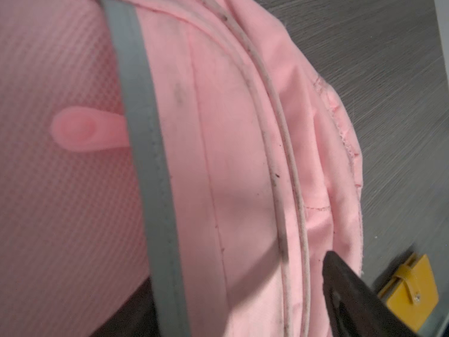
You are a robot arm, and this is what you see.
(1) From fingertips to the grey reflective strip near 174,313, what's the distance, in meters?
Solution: Approx. 0.038 meters.
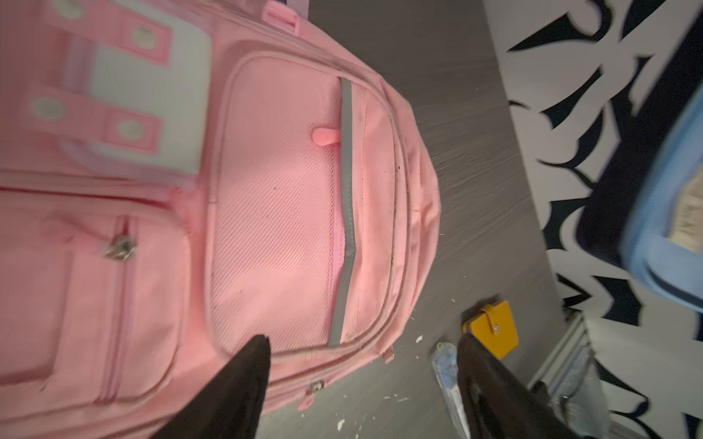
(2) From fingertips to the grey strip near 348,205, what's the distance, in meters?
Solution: Approx. 0.136 meters.
